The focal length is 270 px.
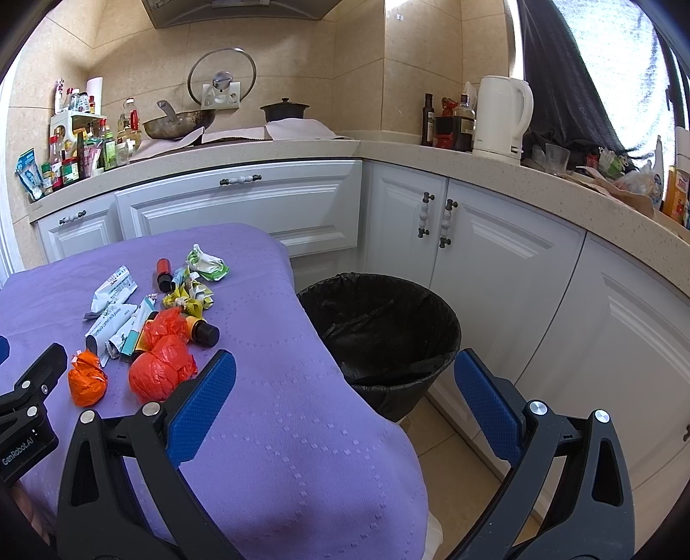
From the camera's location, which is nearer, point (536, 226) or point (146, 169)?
point (536, 226)

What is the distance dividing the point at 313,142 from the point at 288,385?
2.437 feet

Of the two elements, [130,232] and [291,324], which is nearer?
[291,324]

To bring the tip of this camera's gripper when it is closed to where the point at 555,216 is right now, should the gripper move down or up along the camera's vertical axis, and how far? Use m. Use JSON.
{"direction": "up", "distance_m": 0.140}

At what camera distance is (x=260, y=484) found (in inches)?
4.79

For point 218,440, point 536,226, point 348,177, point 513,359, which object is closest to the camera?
point 218,440

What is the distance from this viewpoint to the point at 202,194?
640 millimetres

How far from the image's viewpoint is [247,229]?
0.508 metres

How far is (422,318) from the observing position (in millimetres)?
464

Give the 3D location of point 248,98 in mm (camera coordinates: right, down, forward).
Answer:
(-470, -871, 1006)

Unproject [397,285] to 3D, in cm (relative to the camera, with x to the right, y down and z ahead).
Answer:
(9.6, 1.4, 49.4)

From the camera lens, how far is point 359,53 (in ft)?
2.818

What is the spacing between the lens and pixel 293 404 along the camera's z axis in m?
0.176

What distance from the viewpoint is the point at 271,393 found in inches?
7.23

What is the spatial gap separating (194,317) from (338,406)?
6.19 inches

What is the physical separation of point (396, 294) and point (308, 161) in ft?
1.616

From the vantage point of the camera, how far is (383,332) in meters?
0.523

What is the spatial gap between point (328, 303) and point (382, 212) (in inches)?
17.49

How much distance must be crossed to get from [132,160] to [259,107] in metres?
0.718

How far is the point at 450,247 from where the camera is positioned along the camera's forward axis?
598mm

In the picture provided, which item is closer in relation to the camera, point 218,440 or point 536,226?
point 218,440

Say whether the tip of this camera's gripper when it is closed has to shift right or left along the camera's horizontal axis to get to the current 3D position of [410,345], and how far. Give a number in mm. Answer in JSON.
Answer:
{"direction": "right", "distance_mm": 122}

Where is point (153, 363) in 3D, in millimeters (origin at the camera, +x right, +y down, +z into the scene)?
(-138, 61, 148)

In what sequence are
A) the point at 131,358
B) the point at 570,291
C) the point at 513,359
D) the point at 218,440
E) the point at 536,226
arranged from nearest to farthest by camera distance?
the point at 218,440 < the point at 131,358 < the point at 570,291 < the point at 536,226 < the point at 513,359

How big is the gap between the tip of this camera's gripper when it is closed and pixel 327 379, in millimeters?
81

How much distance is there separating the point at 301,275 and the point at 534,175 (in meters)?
0.808

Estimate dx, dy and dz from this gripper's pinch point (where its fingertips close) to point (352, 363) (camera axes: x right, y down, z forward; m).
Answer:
(0.012, 0.132, 0.381)
